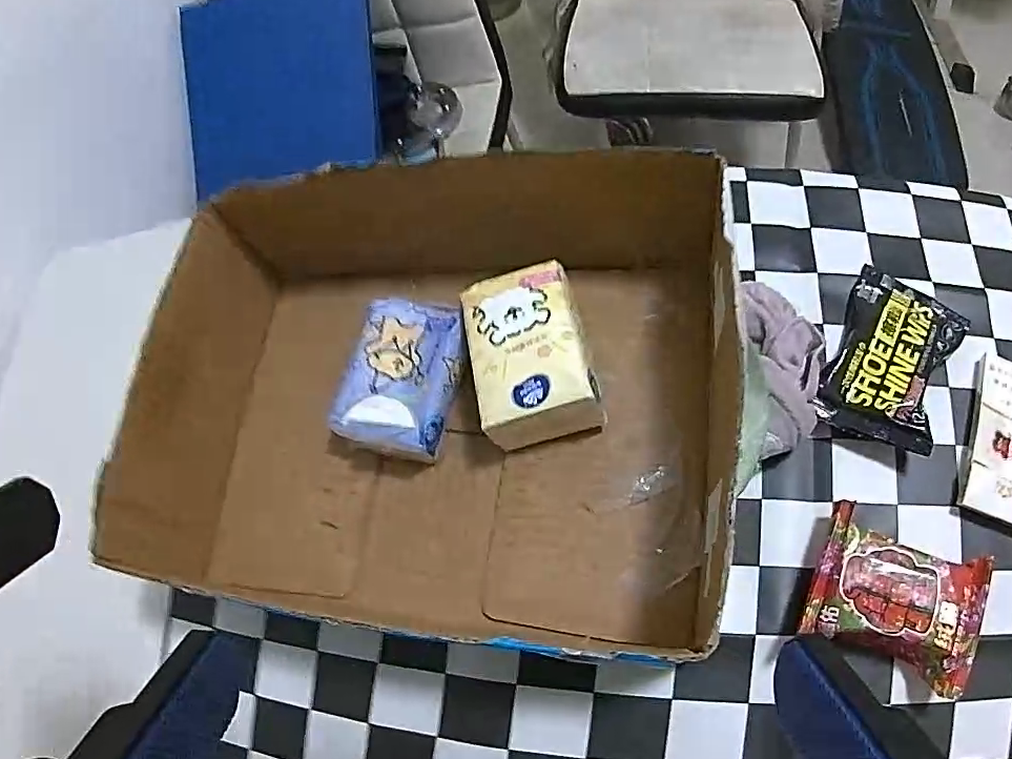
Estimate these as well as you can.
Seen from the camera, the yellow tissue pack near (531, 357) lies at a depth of 13 inches.
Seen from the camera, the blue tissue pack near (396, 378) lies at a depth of 15 inches.
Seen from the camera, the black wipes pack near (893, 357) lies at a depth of 13 inches.
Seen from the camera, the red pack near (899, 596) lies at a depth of 11 inches.
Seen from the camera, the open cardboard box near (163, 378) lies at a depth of 14 inches.
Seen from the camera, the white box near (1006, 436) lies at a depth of 12 inches.
